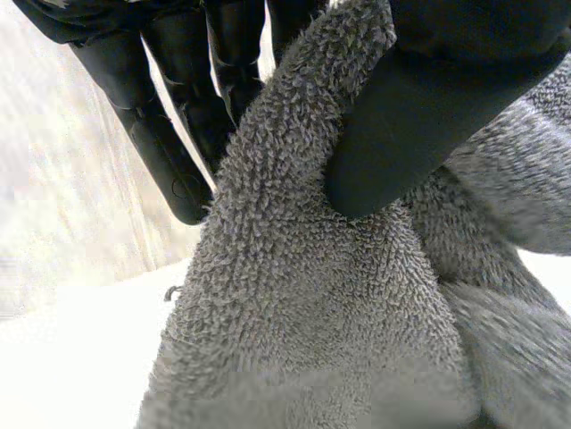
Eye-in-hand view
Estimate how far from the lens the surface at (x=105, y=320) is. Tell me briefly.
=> It's 18.8 in away.
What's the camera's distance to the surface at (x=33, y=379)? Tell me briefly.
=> 14.5 in.
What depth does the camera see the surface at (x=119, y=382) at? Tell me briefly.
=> 13.1 in from the camera.
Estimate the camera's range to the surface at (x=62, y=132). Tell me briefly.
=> About 22.2 in from the camera.
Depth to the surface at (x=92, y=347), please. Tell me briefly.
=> I'd say 16.2 in.
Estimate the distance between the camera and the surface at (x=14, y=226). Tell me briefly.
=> Looks like 21.4 in.
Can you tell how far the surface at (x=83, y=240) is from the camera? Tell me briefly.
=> 23.5 in, roughly.
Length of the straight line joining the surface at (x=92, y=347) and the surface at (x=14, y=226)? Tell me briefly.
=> Around 10.8 in.
